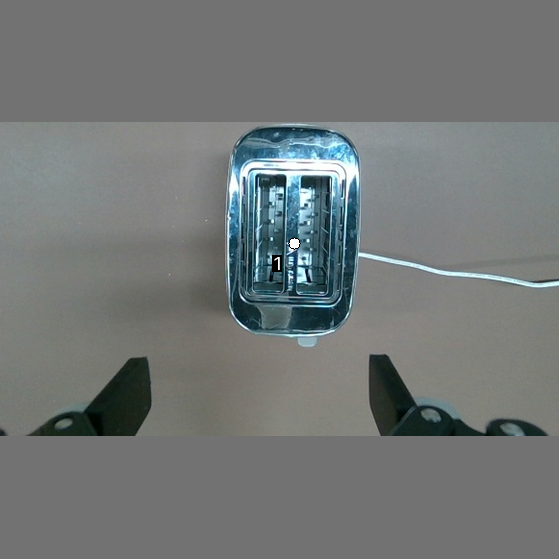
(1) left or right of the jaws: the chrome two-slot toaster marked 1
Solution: right
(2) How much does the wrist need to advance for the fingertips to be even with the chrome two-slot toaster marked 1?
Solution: roughly 0.271 m
